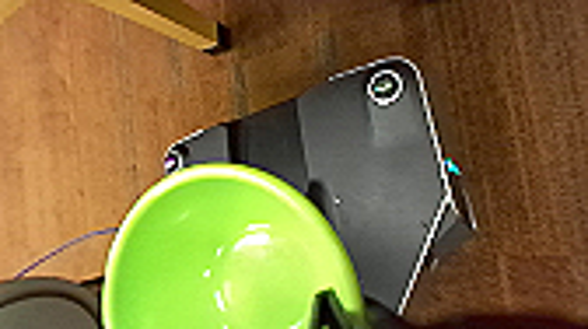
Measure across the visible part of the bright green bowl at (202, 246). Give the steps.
Actual size ≈ 10.9 cm
Endpoints: (113, 246), (341, 246)
Size in the image = 341 - 113 = 228 px
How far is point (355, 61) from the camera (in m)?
0.841
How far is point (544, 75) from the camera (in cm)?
64.7
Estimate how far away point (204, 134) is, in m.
0.753
